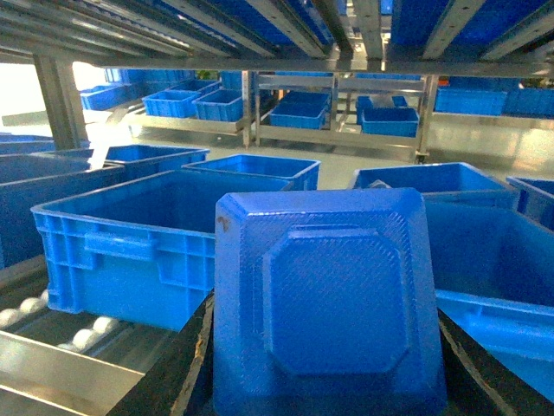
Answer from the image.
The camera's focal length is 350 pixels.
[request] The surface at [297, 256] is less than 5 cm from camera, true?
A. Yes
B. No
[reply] B. No
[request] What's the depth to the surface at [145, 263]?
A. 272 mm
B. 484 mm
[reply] B. 484 mm
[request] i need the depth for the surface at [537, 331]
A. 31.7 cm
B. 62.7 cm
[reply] A. 31.7 cm
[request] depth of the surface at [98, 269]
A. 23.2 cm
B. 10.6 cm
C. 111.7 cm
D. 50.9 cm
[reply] D. 50.9 cm
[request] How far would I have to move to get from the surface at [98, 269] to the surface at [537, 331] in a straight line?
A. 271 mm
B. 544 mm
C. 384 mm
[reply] B. 544 mm
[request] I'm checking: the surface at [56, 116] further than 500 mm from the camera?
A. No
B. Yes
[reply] B. Yes
